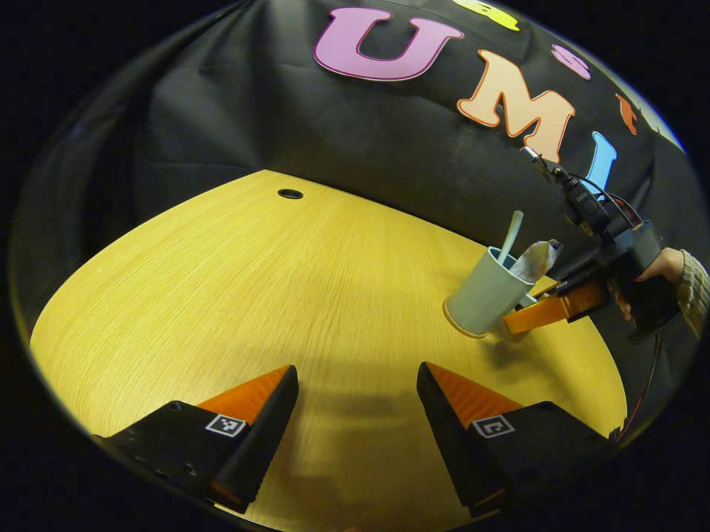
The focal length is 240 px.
[request] For pixel [495, 208] and the spot @ [457, 327], which is farther from the camera?
[reply] pixel [495, 208]
[request] I'd like the distance from the camera to the spot @ [533, 260]. A rough figure will do.
[reply] about 213 mm
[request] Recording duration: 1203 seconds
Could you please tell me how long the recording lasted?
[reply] 1203 seconds
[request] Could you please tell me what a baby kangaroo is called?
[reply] A joey
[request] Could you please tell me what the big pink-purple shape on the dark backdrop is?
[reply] The letter U
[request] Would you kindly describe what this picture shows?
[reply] A fisheye view over a wooden table shows two black and orange gripper fingers in front, a hand-held gripper beside a pale cup holding some items, and colorful letters on a dark backdrop.
[request] The spot @ [510, 236]: less than 600 mm from camera? (Y/N)
[reply] Y
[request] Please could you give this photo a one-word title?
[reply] Tabletop
